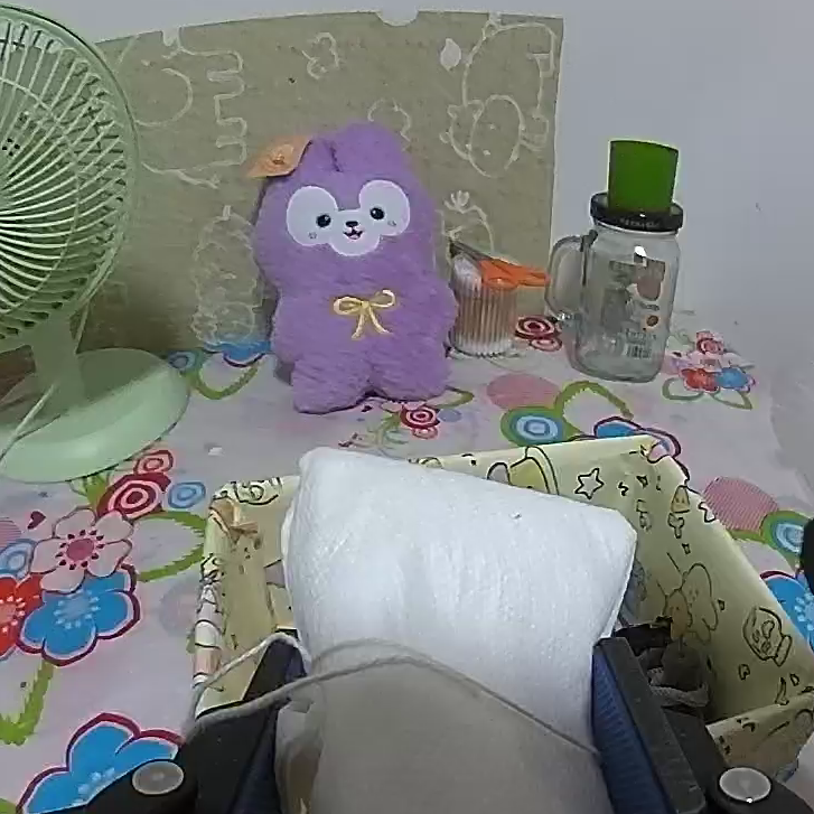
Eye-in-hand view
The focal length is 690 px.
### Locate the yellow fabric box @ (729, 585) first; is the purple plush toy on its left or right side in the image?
Left

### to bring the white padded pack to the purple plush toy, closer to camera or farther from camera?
Farther

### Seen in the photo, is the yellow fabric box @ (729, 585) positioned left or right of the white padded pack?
Right

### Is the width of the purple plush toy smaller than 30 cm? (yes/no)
Yes

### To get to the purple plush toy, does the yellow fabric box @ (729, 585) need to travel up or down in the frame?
Up

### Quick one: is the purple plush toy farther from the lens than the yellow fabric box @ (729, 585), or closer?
Farther

